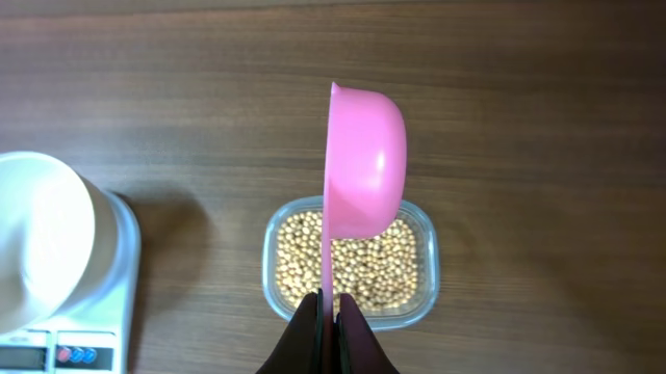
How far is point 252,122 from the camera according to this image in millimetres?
428

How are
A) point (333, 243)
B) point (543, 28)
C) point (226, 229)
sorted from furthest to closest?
point (543, 28) → point (226, 229) → point (333, 243)

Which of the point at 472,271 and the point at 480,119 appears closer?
the point at 472,271

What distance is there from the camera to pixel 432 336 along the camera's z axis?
353 mm

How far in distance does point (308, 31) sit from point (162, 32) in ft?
0.68

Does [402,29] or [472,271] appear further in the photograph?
[402,29]

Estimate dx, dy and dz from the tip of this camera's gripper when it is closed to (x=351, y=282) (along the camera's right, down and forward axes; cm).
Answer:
(2.1, 5.8, 23.1)

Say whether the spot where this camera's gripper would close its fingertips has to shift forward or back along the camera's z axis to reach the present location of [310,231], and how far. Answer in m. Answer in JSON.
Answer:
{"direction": "forward", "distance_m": 0.236}

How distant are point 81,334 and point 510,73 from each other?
58.1 cm

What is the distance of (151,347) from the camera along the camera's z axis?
36.7cm

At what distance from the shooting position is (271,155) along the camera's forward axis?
0.41 meters

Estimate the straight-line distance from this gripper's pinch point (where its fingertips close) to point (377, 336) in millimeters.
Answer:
294

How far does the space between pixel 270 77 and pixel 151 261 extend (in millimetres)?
270

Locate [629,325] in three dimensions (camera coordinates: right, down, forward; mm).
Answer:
(309, 144, 344)

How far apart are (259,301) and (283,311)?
0.08m

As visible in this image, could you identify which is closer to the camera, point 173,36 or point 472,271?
point 472,271

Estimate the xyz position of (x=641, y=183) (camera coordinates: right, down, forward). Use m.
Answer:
(0.355, -0.003, 0.380)

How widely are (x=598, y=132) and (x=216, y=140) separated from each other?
0.46 meters

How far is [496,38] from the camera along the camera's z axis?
43.7 centimetres

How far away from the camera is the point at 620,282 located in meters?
0.35

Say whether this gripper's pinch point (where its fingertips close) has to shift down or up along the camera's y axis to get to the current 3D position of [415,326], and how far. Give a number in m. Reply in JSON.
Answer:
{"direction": "down", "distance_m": 0.114}

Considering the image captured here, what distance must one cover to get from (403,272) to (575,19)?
0.41 metres

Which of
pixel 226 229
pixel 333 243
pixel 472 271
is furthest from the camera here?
pixel 226 229

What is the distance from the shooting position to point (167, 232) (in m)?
0.40

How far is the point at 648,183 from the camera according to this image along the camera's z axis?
379 mm

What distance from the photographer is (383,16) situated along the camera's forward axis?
457 millimetres

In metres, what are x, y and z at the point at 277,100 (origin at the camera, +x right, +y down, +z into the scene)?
(-0.067, -0.111, 0.434)
